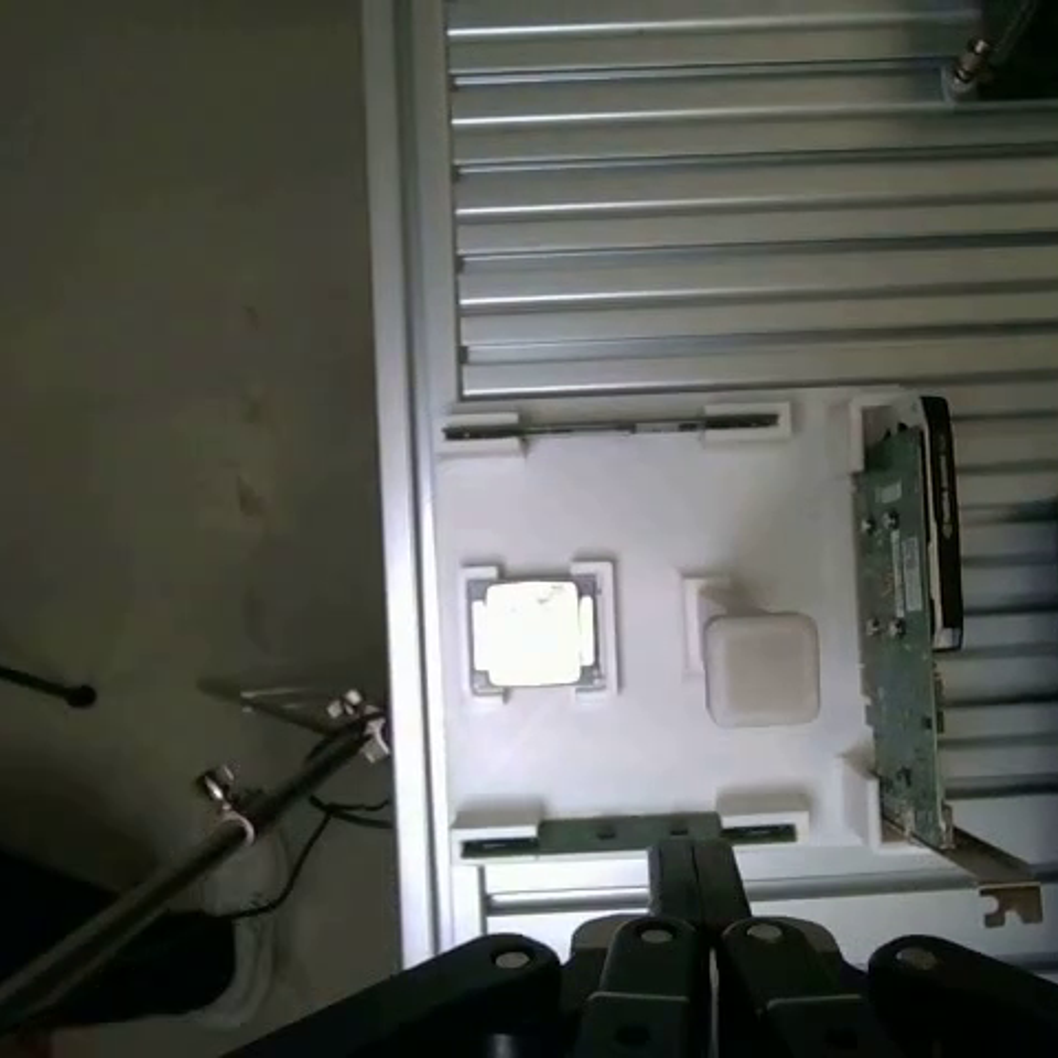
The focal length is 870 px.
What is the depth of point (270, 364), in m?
1.238
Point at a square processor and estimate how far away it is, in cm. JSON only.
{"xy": [538, 635], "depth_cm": 35.5}
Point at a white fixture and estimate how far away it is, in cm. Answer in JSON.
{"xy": [651, 519], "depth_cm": 36.9}
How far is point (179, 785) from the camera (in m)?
1.224
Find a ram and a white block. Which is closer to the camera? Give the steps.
Ram: at (585, 834), depth ≈ 35.5 cm
White block: at (761, 664), depth ≈ 22.6 cm
Compare the depths: 22.6 < 35.5
Answer: white block
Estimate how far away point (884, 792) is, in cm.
33.6
